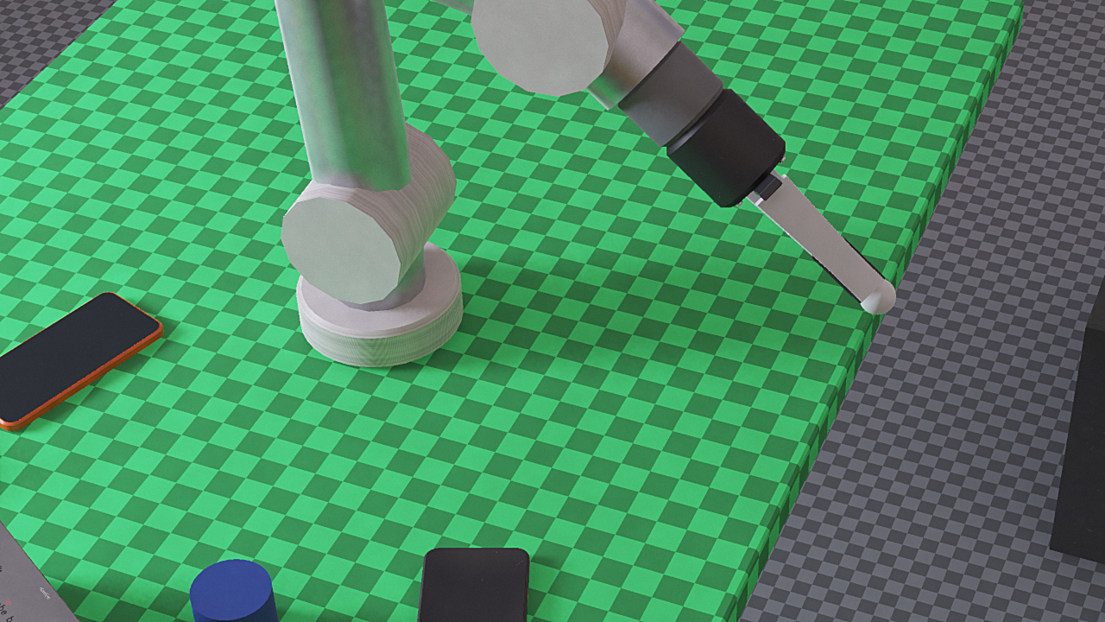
Depth comparison of the point at 791,162 and the point at 320,154: the farther is the point at 791,162.
The point at 226,211 has a depth from the camera of 1.68 m.
From where the picture was taken, the phone at pixel 71,357 is about 1.54 m away.
Relative to the camera, the point at 852,504 sits at a depth of 2.61 m.
